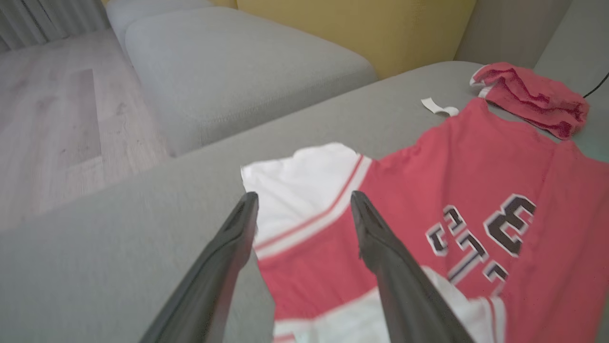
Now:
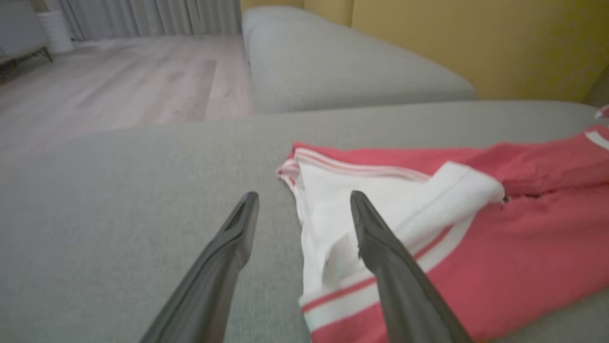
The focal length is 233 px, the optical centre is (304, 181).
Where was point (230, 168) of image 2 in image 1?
[168, 257]
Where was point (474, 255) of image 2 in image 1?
hidden
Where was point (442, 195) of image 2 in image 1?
hidden
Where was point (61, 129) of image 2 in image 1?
out of view
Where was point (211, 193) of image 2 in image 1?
[158, 299]
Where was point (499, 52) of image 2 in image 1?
[384, 25]
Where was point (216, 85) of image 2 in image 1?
[102, 102]
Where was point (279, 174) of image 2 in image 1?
hidden
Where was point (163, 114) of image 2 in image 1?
[46, 157]
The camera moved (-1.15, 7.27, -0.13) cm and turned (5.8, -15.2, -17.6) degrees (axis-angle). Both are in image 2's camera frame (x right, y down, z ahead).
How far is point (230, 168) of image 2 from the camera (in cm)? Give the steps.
In image 1: (168, 257)
Lens distortion: small
Without the rotation = (168, 257) rotated by (-5.8, 15.2, 17.6) degrees = (220, 241)
Disparity in y = 241 - 168 = 73 px
Pixels from centre = 241 - 181 = 60 px
Depth = (focal length × move down - pixels from centre × move ahead) / disparity = (233 × 7.27 - 60 × (-0.13)) / 73 = (1693.91 - (-7.8)) / 73 = 1701.71 / 73 = 23.3 cm
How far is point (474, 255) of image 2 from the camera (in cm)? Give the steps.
In image 1: hidden, so can't triangulate
Estimated depth ≈ 15.1 cm
